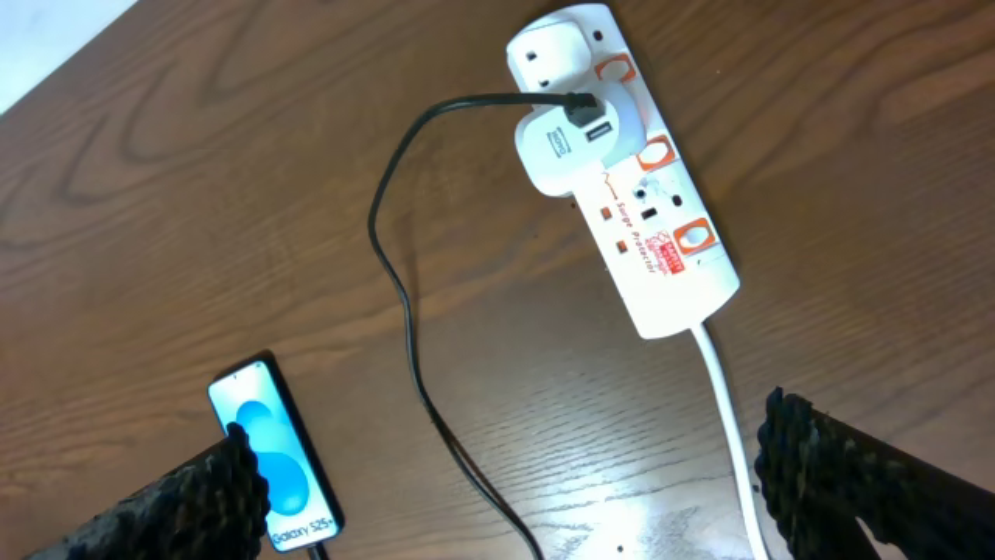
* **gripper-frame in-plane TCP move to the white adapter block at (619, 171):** right 0.073m, then up 0.004m
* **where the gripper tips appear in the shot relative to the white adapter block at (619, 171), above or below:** below
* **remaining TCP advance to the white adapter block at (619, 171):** 0.226m
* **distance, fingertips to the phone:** 0.391m
